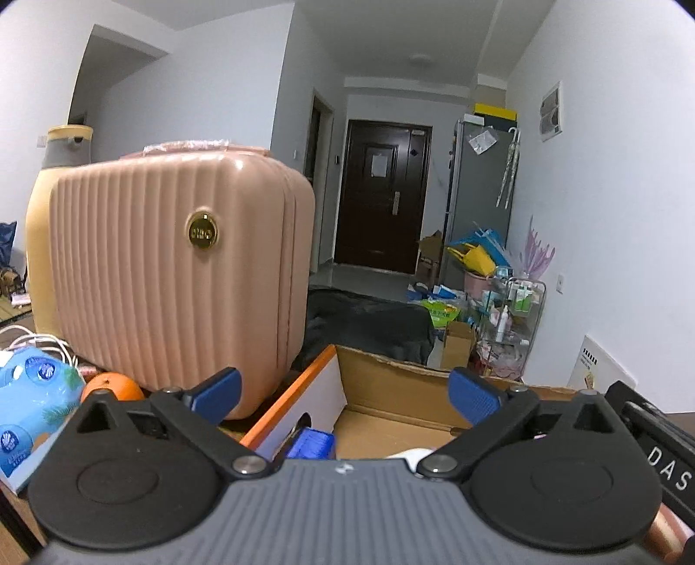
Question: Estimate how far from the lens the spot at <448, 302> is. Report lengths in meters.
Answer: Maybe 2.486 m.

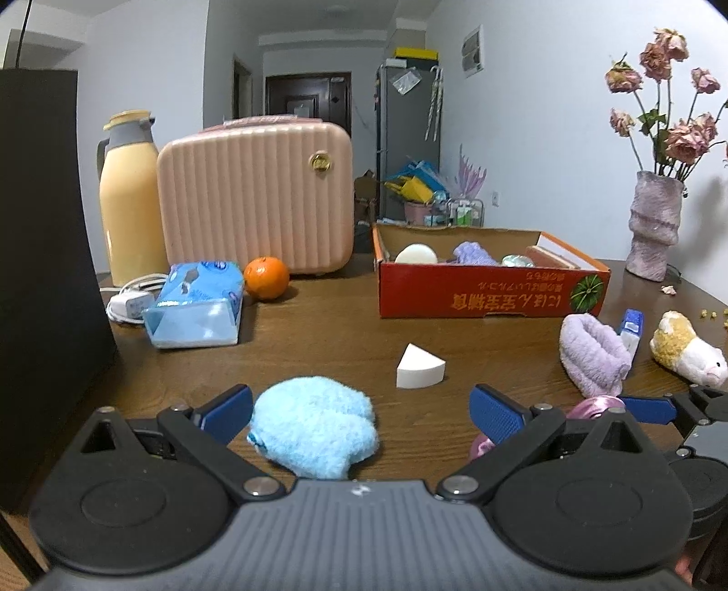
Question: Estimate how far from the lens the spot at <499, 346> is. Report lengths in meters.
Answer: Maybe 0.351 m.

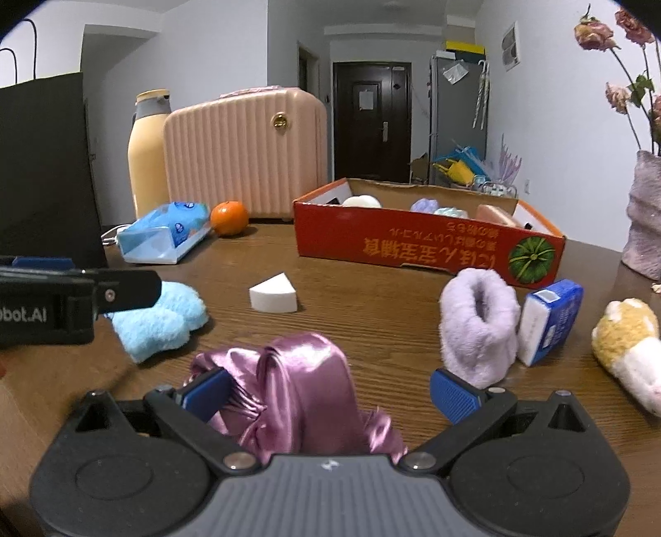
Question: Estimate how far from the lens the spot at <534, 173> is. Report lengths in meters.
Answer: Maybe 1.390 m.

